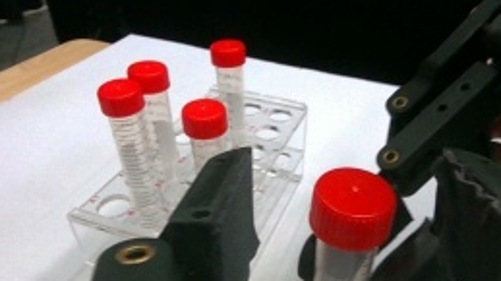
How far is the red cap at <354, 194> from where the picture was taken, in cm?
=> 10.3 cm
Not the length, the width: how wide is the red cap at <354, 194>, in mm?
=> 19 mm
